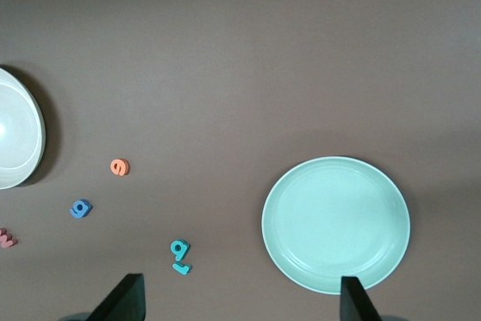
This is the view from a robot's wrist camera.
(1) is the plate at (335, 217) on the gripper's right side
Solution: yes
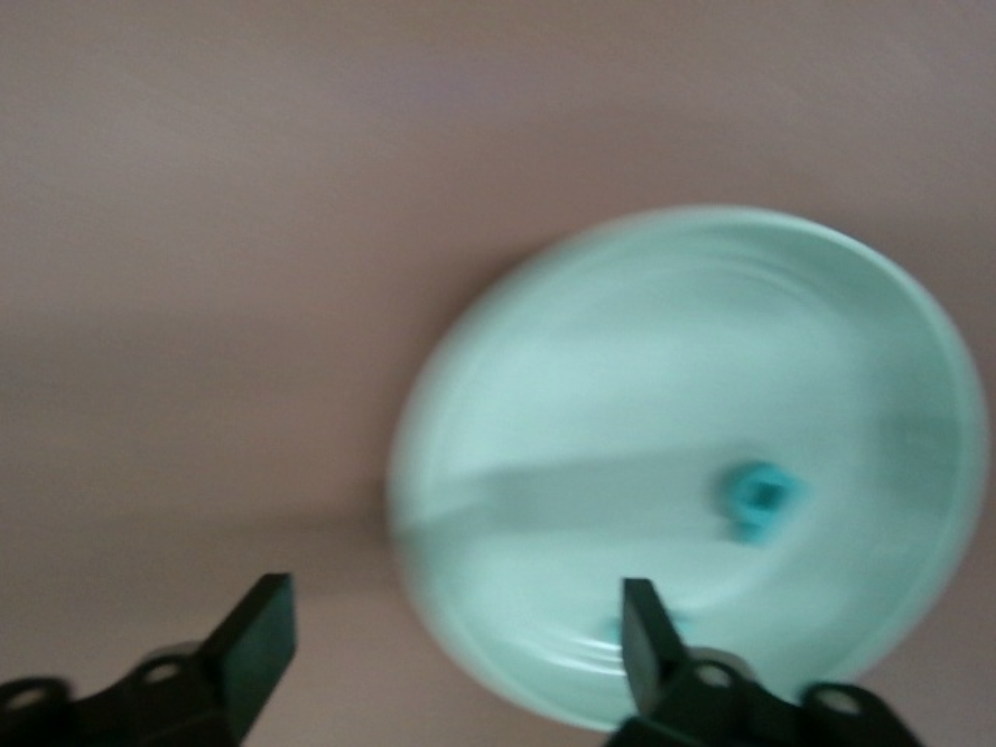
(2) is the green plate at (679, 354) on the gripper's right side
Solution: yes
